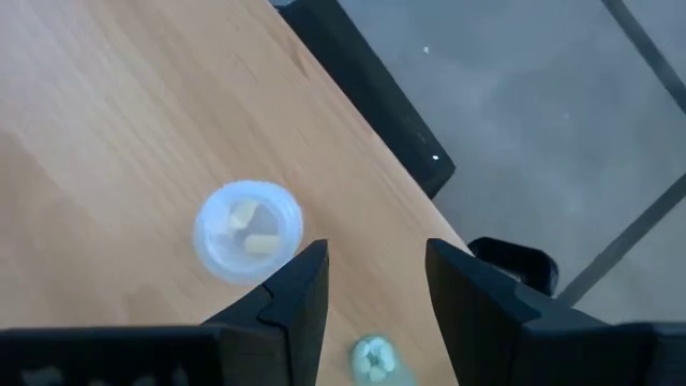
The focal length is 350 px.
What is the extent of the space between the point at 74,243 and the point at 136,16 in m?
0.110

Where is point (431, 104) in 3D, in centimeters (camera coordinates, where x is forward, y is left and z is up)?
(121.1, -28.6, 31.0)

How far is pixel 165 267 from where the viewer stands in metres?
0.162

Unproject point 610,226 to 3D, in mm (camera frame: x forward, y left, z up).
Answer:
(1295, -985, -128)

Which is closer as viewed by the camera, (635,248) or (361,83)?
(361,83)

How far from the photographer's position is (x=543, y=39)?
1.285 meters

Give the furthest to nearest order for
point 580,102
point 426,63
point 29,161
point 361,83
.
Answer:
point 580,102 > point 426,63 > point 361,83 > point 29,161

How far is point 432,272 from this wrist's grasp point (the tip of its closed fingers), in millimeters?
17

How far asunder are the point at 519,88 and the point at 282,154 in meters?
1.324

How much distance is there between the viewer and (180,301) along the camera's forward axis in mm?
162

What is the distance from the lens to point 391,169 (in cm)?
17.8

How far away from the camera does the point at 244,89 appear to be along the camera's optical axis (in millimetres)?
168

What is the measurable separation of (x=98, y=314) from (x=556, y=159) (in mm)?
1434

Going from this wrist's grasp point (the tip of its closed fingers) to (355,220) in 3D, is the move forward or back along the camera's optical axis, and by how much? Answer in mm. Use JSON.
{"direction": "forward", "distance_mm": 65}

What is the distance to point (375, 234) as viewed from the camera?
6.91 inches

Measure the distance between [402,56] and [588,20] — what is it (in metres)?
0.765

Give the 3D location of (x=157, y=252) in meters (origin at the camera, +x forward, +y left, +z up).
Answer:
(0.161, 0.090, -0.028)

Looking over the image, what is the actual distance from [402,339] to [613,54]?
1.639 m

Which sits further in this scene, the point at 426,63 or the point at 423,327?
the point at 426,63

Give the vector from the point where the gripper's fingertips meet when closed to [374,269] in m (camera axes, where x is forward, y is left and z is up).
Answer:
(0.066, -0.002, -0.020)

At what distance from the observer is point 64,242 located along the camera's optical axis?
155 millimetres

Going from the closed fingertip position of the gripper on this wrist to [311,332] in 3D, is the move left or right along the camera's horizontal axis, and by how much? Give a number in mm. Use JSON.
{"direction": "left", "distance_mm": 19}

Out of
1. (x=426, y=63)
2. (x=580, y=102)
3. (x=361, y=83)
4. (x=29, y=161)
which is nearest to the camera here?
(x=29, y=161)

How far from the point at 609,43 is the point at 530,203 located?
2.339ft

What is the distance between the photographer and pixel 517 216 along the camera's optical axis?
48.77 inches

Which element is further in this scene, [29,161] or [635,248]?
[635,248]

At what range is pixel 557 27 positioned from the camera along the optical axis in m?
1.294
